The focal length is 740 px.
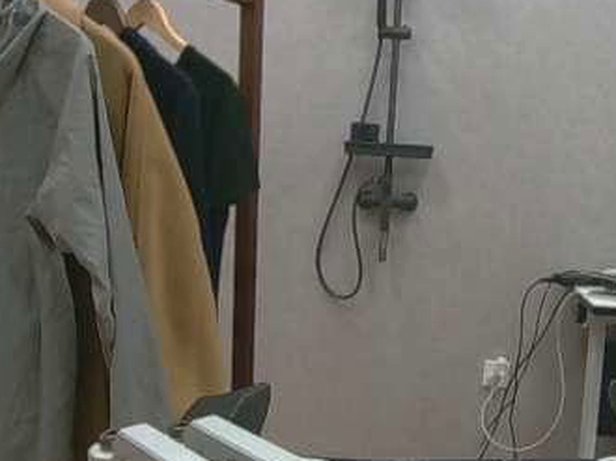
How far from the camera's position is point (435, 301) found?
94.30 inches

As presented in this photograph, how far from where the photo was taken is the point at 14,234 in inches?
36.31

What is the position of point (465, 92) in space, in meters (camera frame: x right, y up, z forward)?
(0.507, 0.444, 2.314)

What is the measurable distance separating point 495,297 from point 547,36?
0.859 meters

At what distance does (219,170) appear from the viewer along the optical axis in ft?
3.946

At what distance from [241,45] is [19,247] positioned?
0.808 m

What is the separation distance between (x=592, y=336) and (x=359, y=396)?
0.807 meters

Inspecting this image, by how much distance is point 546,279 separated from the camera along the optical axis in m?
2.104

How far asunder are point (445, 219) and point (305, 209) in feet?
1.505

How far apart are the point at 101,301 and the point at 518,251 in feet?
5.739

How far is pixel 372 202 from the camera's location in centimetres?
232.9

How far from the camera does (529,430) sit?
93.34 inches

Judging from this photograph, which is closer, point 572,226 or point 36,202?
point 36,202

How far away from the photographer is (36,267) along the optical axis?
2.957 ft

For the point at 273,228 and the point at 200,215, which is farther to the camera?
the point at 273,228

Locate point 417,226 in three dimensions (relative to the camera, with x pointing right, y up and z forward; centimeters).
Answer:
(35.9, 1.2, 238.1)

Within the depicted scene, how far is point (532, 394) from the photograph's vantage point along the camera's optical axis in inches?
92.87

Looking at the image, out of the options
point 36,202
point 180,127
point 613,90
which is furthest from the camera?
point 613,90

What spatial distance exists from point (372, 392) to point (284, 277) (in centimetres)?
48.6

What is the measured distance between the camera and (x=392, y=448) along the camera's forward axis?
2.437m

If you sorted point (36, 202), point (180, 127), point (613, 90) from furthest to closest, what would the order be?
point (613, 90), point (180, 127), point (36, 202)

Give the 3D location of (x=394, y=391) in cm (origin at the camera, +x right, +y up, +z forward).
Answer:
(29.3, -53.8, 244.7)
